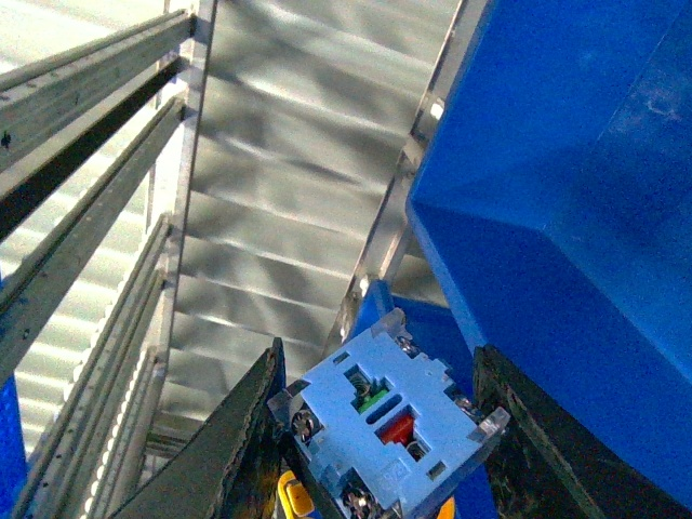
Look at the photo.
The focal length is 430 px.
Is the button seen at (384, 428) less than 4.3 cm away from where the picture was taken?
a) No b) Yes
a)
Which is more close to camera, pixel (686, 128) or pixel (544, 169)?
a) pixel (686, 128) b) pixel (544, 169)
a)
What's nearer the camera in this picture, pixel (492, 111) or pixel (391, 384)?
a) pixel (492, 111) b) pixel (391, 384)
b)
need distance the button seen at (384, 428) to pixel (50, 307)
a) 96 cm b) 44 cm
b)
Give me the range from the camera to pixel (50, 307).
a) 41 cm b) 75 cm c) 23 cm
a)
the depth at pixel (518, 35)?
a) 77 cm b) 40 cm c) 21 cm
b)
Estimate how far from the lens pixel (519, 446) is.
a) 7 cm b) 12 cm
a)
